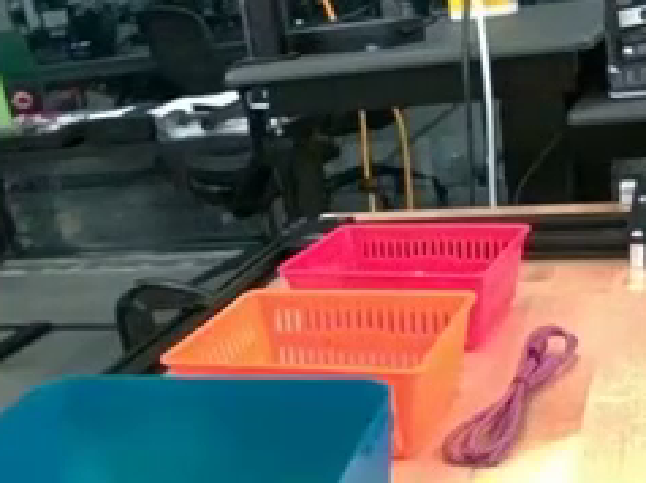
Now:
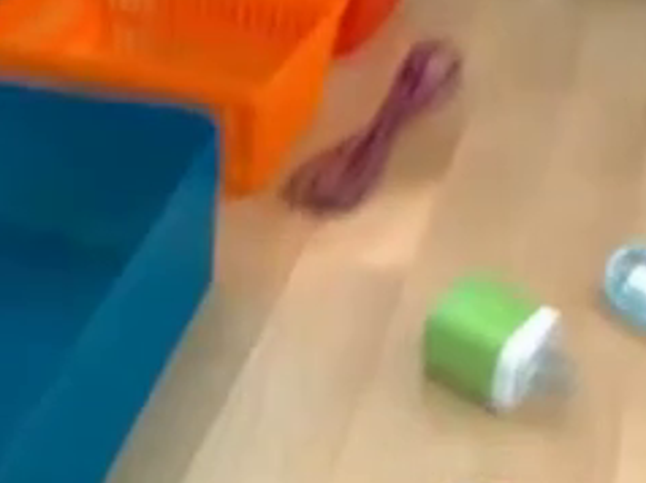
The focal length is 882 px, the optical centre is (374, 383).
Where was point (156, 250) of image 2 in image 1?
[352, 482]
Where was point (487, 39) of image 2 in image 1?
[594, 323]
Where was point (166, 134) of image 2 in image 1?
[348, 399]
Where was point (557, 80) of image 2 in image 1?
out of view
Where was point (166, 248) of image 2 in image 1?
out of view
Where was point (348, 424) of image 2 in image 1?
out of view
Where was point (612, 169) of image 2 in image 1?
out of view
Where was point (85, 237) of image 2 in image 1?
out of view
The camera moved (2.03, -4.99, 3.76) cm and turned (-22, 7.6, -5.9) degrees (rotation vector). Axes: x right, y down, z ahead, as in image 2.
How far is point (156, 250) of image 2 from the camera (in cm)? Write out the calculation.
Match in image 1: (352, 482)
Lens distortion: small
With the camera's turn undone = (352, 482) rotated by (22, -7.6, 5.9) degrees = (238, 127)
Disparity in y = 127 - 250 = -123 px
Pixels from centre = 127 - 383 = -256 px
Depth = (focal length · move down - pixels from centre · move ahead) / disparity = (882 · (-4.99) - (-256) · 3.76) / (-123) = (-4401.18 - (-962.56)) / (-123) = -3438.62 / (-123) = 28.0 cm
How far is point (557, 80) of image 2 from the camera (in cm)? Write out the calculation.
Match in image 1: out of view, so can't triangulate
Depth ≈ 49.3 cm
